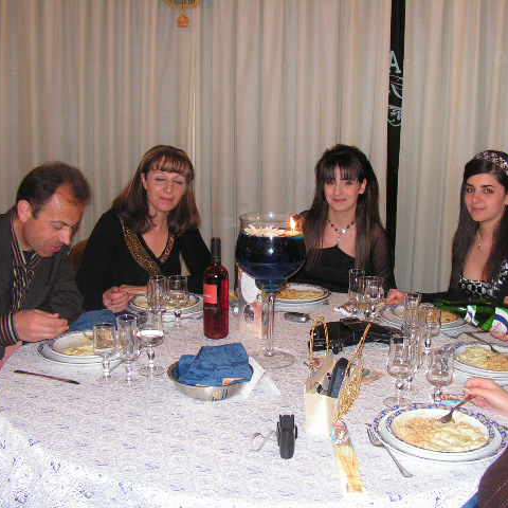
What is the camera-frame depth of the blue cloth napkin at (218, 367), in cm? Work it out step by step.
Edges: (175, 372), (250, 363)
Real size across the line of sight: about 17.9 cm
Apparent size = sqrt((250 - 175)^2 + (372 - 363)^2) = 76 px
Focal length: about 700 px
Depth = focal length * real size / apparent size = 700 * 17.9 / 76 = 164.9 cm
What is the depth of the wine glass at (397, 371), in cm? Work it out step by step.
Edges: (402, 335), (398, 405)
Real size across the line of sight: about 16.3 cm
Apparent size = sqrt((402 - 398)^2 + (405 - 335)^2) = 70 px
Depth = focal length * real size / apparent size = 700 * 16.3 / 70 = 163.0 cm
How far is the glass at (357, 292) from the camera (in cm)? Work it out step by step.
Edges: (357, 268), (354, 311)
Real size across the line of sight: about 13.8 cm
Apparent size = sqrt((357 - 354)^2 + (311 - 268)^2) = 43 px
Depth = focal length * real size / apparent size = 700 * 13.8 / 43 = 224.7 cm
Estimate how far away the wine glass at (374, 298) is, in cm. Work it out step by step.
Edges: (375, 276), (372, 320)
Real size across the line of sight: about 14.2 cm
Apparent size = sqrt((375 - 372)^2 + (320 - 276)^2) = 44 px
Depth = focal length * real size / apparent size = 700 * 14.2 / 44 = 225.9 cm
